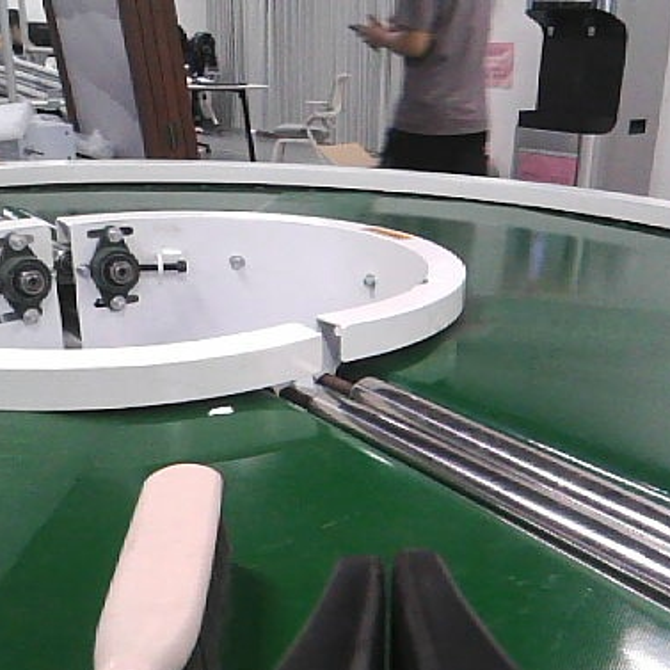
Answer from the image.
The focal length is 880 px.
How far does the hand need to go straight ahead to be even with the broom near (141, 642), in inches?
Estimated 5.8 inches.
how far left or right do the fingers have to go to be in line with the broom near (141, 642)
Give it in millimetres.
Just about 81 millimetres left.
